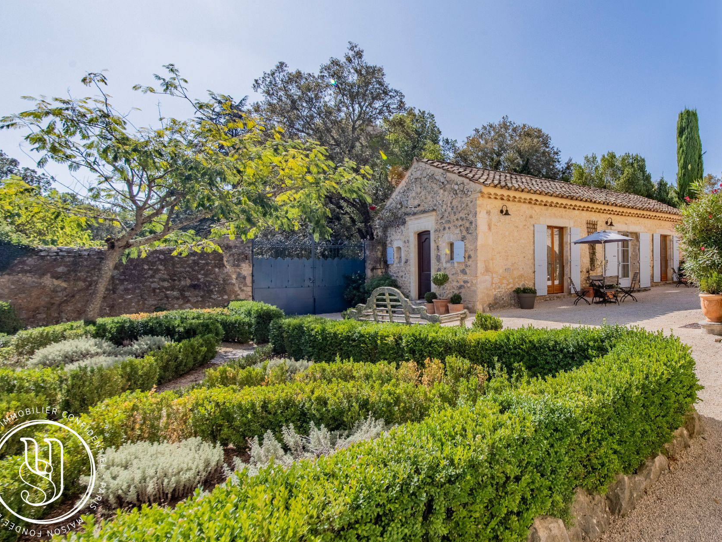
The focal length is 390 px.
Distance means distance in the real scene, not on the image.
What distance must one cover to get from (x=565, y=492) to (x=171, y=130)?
6.05 meters

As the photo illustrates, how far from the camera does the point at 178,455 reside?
2.19 meters

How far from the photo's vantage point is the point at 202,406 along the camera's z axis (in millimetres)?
2764

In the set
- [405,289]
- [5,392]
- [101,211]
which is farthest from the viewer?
[405,289]

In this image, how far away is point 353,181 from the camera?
5635 millimetres

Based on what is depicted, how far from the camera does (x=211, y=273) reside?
1085 centimetres

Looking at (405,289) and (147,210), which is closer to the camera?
(147,210)

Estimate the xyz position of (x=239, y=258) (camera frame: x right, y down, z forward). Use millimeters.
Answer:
(-3239, -344, 10587)

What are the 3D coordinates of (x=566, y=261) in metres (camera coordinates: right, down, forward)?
(6.23, -0.31, 11.35)

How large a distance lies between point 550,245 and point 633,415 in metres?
10.0

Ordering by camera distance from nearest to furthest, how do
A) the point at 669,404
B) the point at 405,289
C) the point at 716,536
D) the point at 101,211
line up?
1. the point at 716,536
2. the point at 669,404
3. the point at 101,211
4. the point at 405,289

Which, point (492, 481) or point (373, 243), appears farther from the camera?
point (373, 243)

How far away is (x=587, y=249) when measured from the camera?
11.8 metres

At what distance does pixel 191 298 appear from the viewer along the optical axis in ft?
34.9

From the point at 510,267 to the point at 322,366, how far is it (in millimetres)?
8075

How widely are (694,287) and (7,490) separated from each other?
58.7 ft

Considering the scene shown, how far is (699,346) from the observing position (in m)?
5.52

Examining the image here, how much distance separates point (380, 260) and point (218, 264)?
16.4 ft

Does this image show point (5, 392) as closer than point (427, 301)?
Yes

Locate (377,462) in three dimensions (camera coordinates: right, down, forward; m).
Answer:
(0.07, 0.77, 1.55)

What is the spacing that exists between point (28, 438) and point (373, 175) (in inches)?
547

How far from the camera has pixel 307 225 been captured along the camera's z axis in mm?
14808

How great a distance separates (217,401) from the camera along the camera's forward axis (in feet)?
9.11
